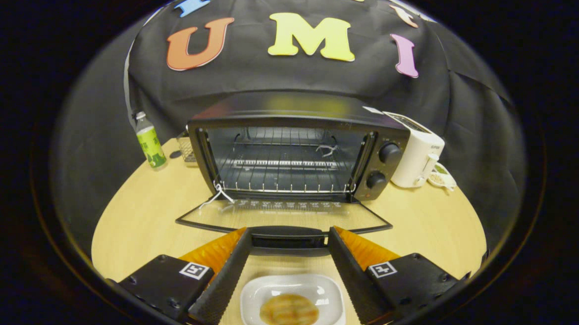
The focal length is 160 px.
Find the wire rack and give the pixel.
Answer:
(285, 173)

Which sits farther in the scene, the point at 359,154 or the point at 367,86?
the point at 367,86

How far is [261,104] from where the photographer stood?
0.245 meters

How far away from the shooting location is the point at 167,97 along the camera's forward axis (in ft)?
1.570

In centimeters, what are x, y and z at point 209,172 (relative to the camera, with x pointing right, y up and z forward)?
(-13.4, -1.8, 24.7)

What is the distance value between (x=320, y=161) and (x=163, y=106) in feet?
2.229

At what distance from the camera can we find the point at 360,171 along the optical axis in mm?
251

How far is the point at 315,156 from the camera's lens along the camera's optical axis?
1.271 feet

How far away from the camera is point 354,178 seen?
26.2cm

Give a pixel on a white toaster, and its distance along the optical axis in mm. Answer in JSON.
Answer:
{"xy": [416, 156], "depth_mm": 278}

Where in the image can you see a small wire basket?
(186, 147)

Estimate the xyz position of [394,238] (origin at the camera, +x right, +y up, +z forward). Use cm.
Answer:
(19.9, -16.0, 22.3)

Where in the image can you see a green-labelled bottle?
(149,141)

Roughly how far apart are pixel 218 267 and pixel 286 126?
0.180 metres

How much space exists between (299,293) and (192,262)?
17.0cm

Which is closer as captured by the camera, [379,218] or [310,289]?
[310,289]

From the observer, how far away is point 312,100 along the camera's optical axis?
0.940 ft

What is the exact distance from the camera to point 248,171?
33.2 cm

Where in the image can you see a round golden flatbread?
(289, 311)

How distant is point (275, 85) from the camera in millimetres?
531

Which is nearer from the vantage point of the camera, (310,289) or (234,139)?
(310,289)

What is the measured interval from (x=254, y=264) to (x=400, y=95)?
2.889 ft

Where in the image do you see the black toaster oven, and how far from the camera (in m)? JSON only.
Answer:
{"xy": [295, 151], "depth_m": 0.410}
